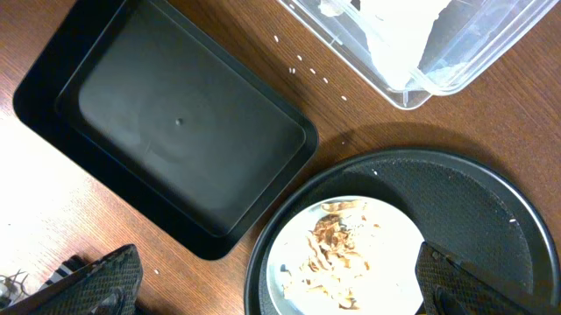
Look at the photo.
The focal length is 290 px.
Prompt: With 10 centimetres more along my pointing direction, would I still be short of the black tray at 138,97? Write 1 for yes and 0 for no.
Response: 1

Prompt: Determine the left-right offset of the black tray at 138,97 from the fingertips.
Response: left: 16 centimetres

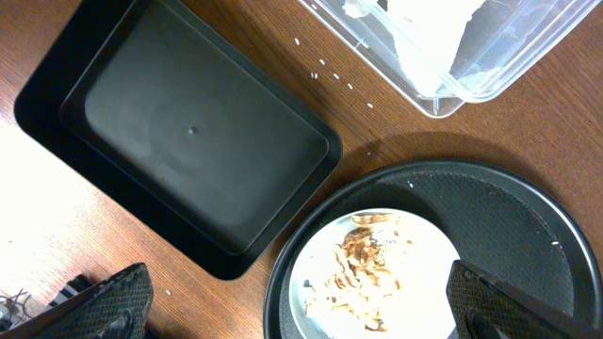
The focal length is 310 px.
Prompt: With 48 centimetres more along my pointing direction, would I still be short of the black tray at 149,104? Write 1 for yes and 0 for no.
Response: 0

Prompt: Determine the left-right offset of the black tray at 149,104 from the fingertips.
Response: left: 16 centimetres

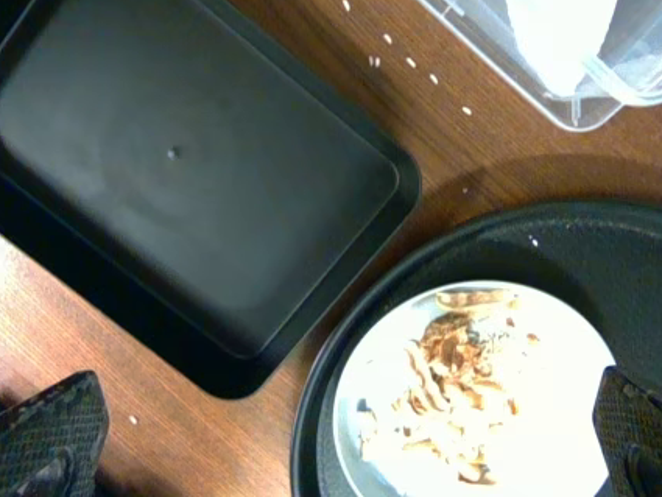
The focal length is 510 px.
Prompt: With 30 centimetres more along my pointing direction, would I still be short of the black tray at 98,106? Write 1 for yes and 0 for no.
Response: 0

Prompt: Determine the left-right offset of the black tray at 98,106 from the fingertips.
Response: left: 16 centimetres

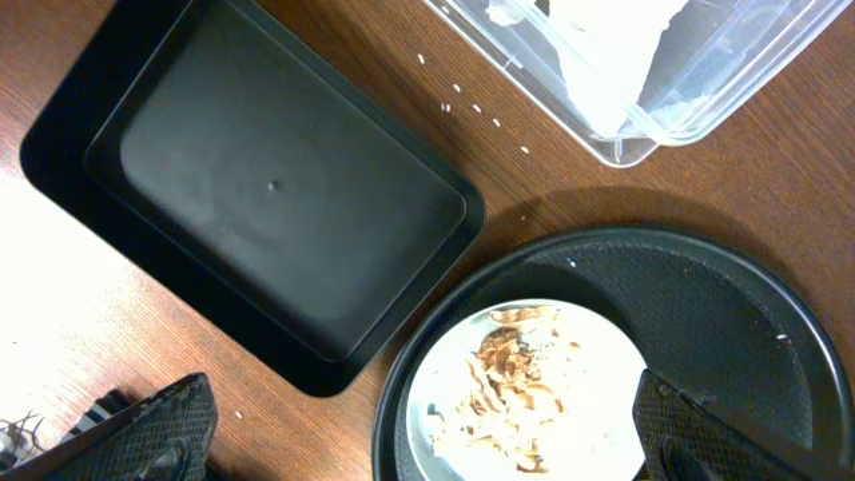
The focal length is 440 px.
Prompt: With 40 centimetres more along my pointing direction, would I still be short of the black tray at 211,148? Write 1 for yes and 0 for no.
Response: 0

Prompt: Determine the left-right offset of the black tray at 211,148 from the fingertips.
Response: left: 16 centimetres

